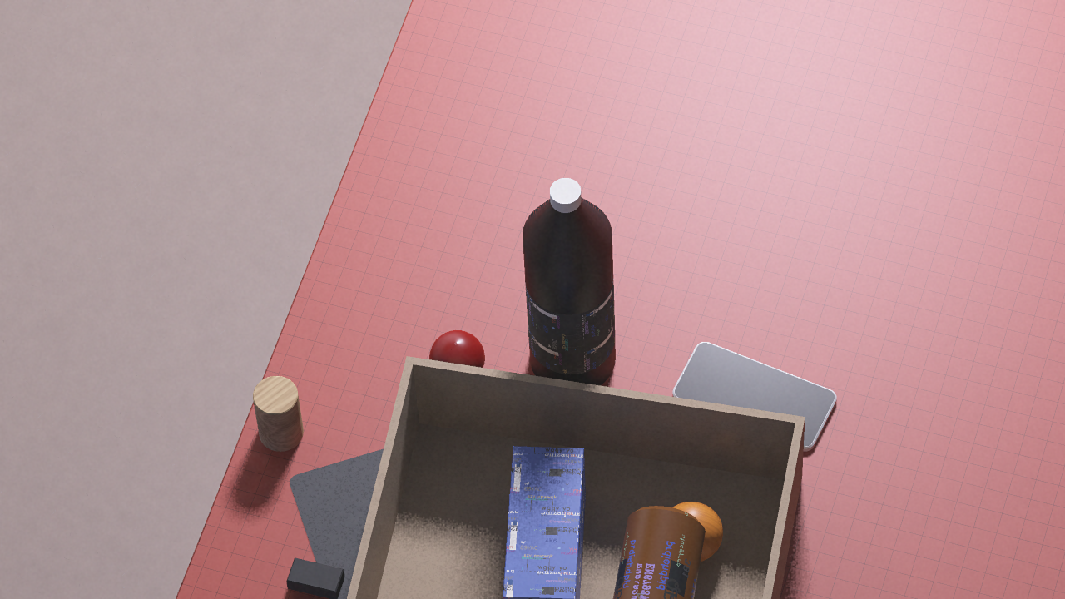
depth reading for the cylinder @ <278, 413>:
4.22 meters.
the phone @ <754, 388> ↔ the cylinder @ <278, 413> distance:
0.49 meters.
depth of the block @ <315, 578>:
4.18 meters.
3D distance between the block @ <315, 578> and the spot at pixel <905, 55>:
0.88 meters.
